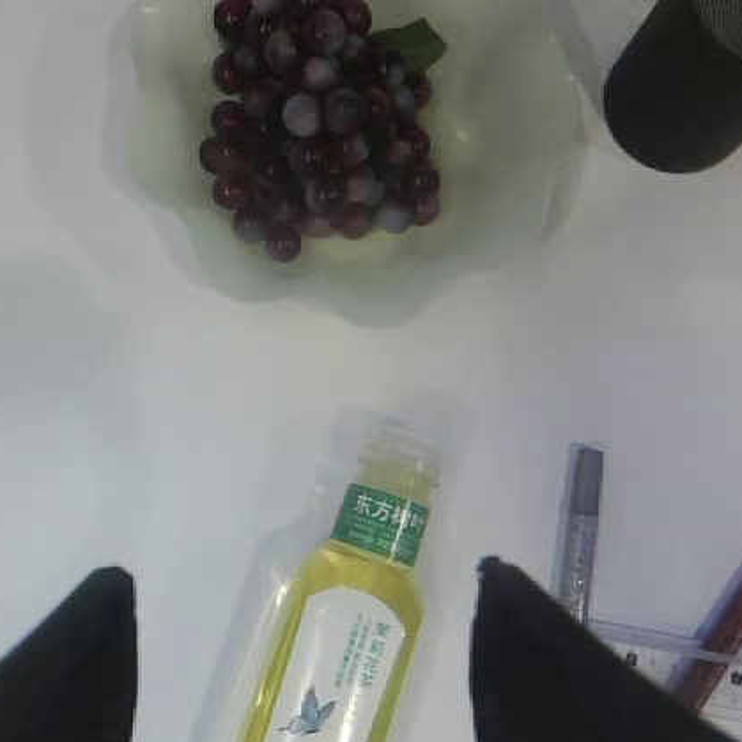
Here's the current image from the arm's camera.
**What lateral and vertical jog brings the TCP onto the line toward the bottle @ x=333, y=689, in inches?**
Right: 0.6 inches, down: 6.8 inches.

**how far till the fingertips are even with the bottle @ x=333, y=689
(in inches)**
7.7 inches.

